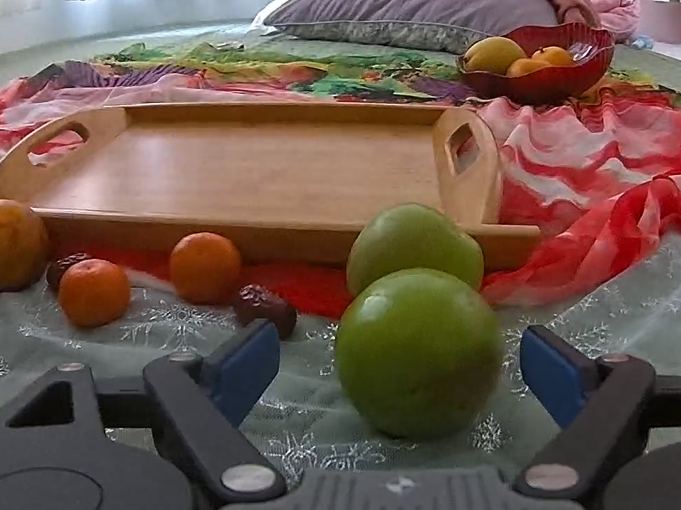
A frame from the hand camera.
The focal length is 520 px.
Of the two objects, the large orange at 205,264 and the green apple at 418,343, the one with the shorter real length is the large orange.
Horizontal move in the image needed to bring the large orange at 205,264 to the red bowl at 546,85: right.
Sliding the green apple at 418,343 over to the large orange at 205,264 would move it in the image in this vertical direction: up.
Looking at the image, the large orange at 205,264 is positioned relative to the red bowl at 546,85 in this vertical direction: down.
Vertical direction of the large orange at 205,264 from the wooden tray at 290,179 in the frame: down
